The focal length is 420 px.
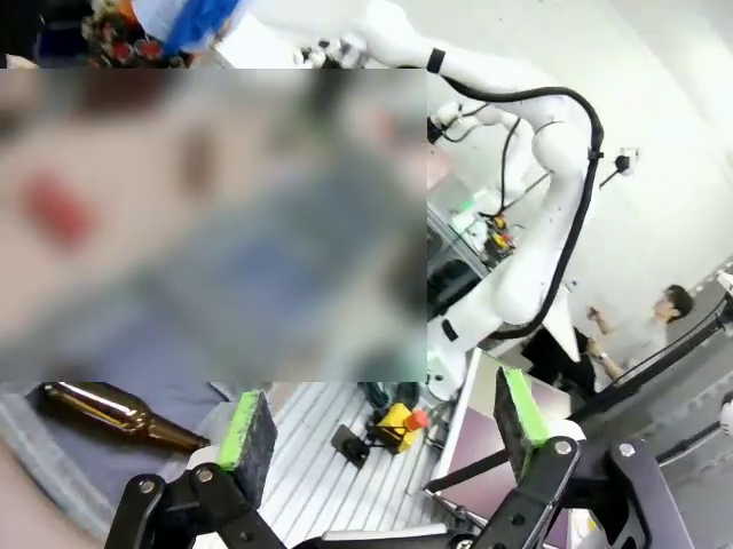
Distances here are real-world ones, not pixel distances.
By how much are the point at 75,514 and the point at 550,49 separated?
12.541ft

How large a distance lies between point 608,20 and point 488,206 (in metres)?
2.363

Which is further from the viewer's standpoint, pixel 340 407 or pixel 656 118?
pixel 656 118

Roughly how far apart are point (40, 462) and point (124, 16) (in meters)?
1.142

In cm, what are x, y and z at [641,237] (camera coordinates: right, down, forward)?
(247.3, -39.7, 317.6)

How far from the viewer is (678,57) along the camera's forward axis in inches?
93.38

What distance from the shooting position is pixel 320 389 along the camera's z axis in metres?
0.810

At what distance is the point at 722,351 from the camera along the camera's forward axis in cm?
241.5

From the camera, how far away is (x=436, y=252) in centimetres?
212.1

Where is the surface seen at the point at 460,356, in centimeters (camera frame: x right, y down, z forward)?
(23.2, 18.8, 101.0)

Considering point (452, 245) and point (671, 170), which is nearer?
point (452, 245)

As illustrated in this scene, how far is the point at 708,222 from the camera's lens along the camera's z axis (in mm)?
2871

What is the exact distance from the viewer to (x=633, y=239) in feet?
10.535

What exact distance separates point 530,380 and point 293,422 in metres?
0.832

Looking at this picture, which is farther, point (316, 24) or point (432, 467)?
point (316, 24)

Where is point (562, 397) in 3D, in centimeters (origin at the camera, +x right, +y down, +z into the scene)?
(63.4, 37.9, 121.7)

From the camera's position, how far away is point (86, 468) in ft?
1.047

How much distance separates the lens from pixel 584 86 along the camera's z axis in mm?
2890

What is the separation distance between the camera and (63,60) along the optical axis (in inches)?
69.23

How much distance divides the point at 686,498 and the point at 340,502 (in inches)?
108.01

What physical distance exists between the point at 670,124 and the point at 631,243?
1.153 m

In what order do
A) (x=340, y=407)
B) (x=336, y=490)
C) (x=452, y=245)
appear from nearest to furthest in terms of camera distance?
(x=336, y=490) < (x=340, y=407) < (x=452, y=245)

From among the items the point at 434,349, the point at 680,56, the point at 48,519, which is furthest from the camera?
the point at 680,56
